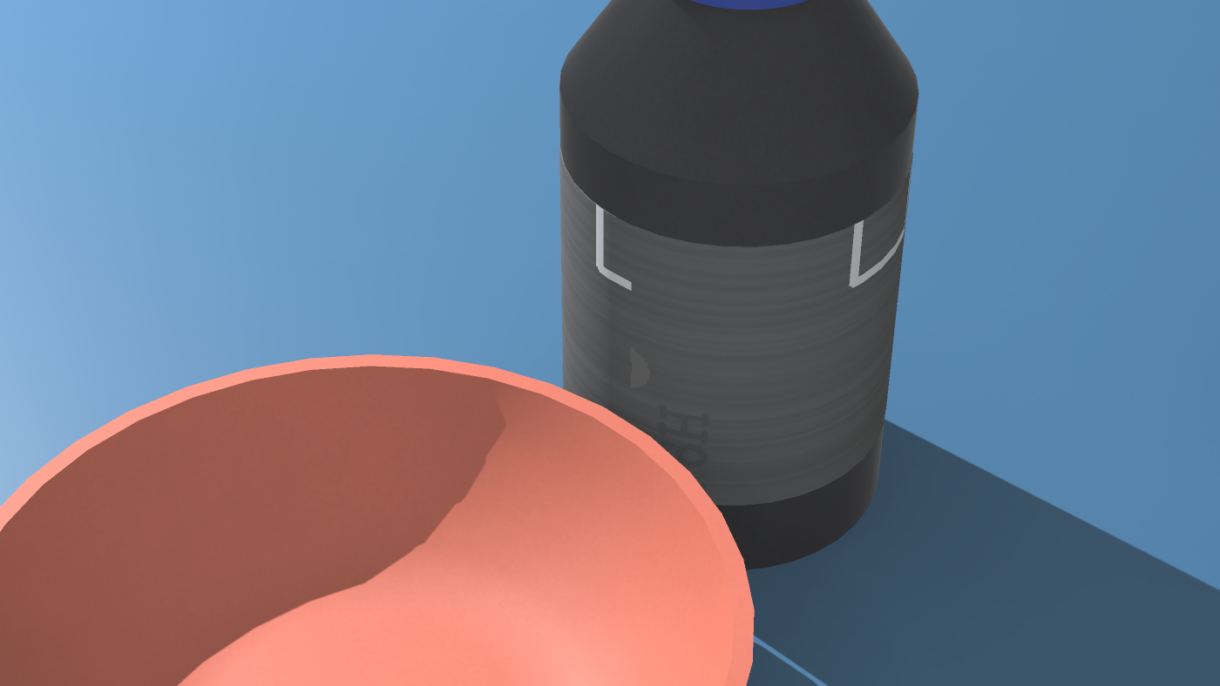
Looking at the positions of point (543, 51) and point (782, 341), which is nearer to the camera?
point (782, 341)

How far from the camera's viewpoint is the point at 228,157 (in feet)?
1.54

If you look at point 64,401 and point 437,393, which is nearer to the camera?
point 437,393

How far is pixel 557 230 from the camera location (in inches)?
17.75

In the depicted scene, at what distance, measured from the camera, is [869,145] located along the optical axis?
0.33 meters

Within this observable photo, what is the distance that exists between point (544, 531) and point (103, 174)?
0.15 meters

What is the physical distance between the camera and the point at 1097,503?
389 mm

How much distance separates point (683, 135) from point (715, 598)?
0.07m

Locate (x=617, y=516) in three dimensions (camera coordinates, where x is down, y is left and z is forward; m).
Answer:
(0.028, -0.001, 0.359)

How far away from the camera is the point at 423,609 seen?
1.192ft

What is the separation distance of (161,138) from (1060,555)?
211 mm

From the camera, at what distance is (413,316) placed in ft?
1.41

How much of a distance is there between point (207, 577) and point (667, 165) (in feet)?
0.34

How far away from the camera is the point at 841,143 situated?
329mm

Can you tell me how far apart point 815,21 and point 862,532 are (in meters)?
0.10

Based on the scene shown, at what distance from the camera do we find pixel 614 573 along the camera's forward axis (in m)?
0.36

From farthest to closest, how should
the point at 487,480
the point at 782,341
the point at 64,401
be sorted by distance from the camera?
the point at 64,401
the point at 487,480
the point at 782,341

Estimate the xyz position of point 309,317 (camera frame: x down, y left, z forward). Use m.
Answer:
(-0.005, 0.057, 0.429)

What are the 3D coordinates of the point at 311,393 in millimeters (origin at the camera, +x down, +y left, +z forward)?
(8, 49, 372)

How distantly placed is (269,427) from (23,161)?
129 millimetres

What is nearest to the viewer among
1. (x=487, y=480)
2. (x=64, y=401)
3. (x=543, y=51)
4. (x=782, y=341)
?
(x=782, y=341)

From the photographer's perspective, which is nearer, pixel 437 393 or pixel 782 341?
pixel 782 341

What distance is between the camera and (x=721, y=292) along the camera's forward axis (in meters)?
0.34
